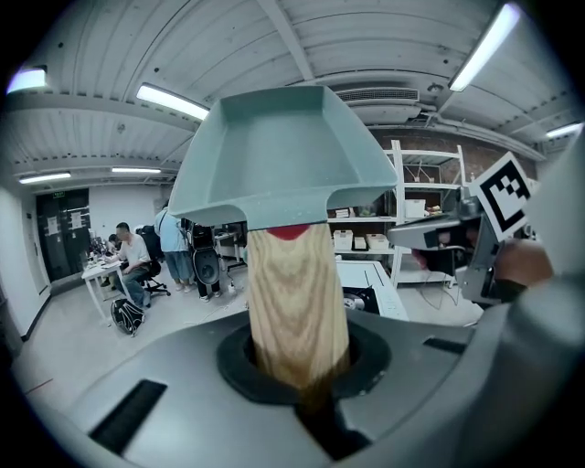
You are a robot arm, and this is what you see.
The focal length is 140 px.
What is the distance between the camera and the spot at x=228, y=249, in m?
3.42 m
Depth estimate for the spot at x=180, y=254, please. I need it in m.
1.78 m
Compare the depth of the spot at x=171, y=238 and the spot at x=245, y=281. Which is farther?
the spot at x=245, y=281
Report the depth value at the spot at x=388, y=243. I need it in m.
1.61 m
